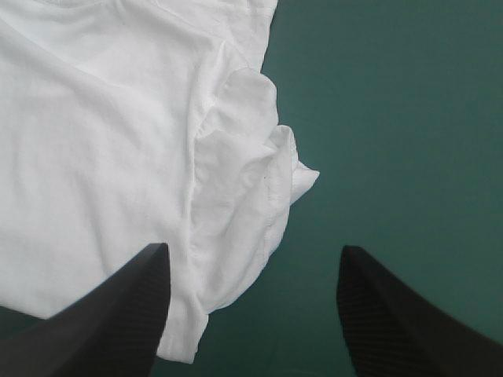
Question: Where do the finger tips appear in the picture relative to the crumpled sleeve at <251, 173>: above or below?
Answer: below

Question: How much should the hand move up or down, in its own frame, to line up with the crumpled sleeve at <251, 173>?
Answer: down by 1.6 inches

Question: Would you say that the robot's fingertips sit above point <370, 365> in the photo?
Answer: yes

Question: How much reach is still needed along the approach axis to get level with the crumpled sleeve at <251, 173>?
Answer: 7.6 inches

